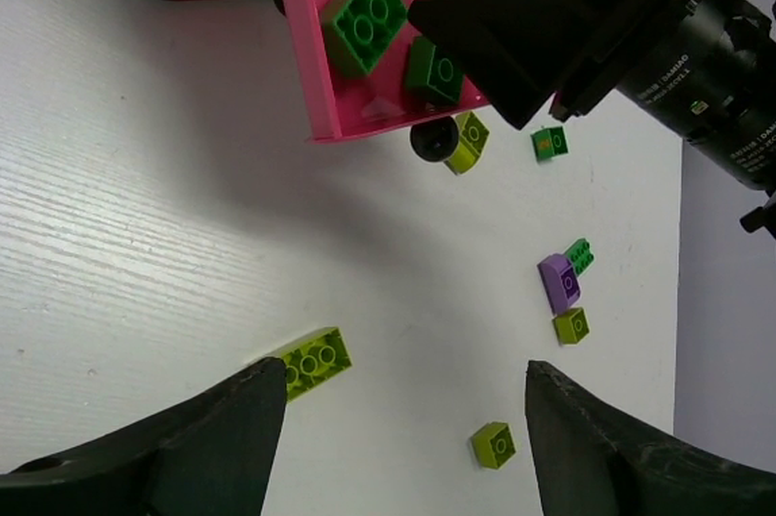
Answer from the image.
gripper tip distance to the dark green studded plastic brick near (361, 19) ... 8 in
